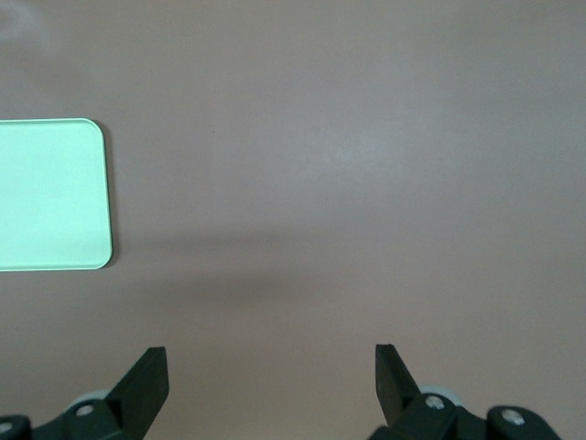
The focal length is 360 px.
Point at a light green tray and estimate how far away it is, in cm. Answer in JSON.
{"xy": [53, 183], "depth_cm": 62.5}
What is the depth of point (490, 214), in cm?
62.5
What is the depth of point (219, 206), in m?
0.630
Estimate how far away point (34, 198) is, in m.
0.628
